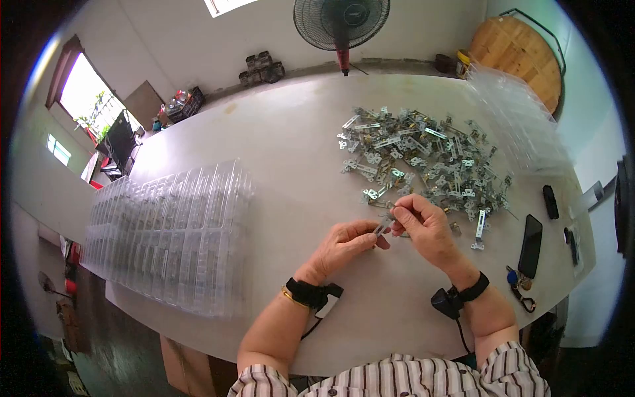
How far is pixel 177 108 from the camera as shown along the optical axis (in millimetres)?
2058

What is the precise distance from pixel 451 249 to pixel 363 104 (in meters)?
0.506

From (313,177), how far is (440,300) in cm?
38.6

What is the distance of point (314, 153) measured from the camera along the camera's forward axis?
0.521 metres

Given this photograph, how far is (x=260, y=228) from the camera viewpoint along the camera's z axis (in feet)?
1.554

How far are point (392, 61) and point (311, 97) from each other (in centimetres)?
200.3

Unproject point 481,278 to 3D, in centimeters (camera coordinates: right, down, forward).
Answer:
(26.9, 12.2, 24.7)

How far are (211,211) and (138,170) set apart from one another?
749 millimetres

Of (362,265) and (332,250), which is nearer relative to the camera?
(332,250)

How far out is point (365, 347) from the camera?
1.021 feet

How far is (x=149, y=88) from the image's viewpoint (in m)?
2.046

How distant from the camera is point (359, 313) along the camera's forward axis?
13.74 inches

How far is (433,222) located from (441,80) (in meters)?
0.697

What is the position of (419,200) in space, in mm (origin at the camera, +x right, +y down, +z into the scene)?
(154, -9, 293)

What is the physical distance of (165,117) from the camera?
2.111m

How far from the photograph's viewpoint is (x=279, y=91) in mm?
676

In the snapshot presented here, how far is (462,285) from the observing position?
0.260 m

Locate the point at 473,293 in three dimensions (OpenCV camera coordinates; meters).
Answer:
(0.259, 0.148, 0.250)

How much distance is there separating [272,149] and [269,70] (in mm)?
2097
